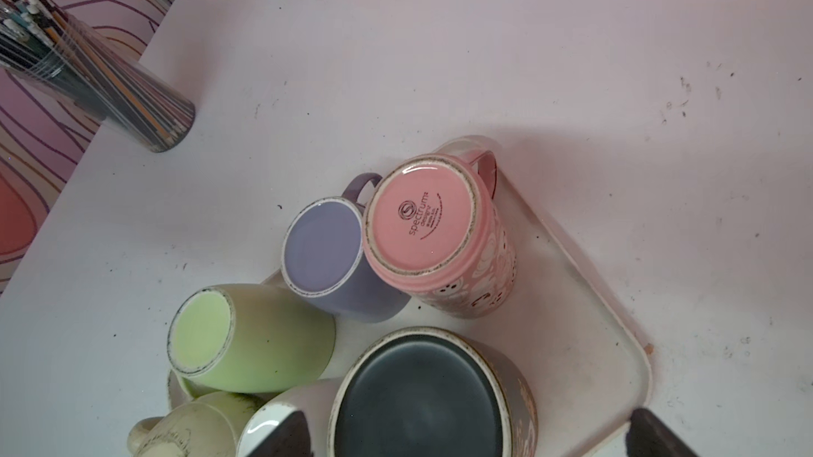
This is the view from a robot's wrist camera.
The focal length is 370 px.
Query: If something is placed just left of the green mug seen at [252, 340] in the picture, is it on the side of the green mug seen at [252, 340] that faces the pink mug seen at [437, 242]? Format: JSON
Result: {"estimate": "no"}
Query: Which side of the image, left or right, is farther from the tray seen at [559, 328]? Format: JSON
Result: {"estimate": "left"}
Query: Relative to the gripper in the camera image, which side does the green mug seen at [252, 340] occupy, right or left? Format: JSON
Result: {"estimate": "left"}
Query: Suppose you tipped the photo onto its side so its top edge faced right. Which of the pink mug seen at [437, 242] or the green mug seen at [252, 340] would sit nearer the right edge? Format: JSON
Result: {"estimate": "the pink mug"}
